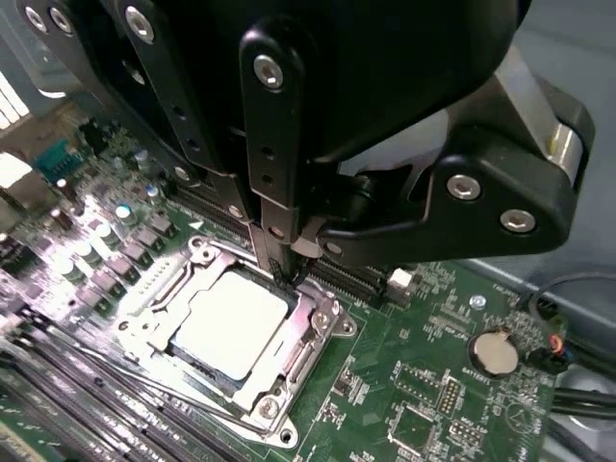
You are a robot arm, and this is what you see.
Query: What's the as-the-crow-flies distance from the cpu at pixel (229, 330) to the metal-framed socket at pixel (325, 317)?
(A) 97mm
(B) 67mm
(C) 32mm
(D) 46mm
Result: D
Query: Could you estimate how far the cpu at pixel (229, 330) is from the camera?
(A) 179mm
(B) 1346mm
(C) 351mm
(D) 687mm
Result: A
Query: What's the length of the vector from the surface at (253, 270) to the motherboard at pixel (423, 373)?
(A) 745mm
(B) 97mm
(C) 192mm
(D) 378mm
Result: B
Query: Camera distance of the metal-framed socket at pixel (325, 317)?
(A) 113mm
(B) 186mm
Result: B
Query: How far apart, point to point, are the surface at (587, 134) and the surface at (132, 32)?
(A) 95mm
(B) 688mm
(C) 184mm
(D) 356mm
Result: A
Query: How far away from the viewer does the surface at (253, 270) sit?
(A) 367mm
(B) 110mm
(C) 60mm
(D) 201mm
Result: D
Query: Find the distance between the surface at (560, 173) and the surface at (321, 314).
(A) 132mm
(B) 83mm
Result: A
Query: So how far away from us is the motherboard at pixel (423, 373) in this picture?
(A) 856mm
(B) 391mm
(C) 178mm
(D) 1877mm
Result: C
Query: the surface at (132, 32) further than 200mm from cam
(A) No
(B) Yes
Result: A
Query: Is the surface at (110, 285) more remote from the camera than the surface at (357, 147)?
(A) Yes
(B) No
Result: A
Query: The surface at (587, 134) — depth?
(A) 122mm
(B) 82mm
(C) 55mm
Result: B
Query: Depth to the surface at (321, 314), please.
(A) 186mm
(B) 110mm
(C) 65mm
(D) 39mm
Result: A
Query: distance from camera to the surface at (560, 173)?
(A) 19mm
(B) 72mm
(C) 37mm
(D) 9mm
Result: B
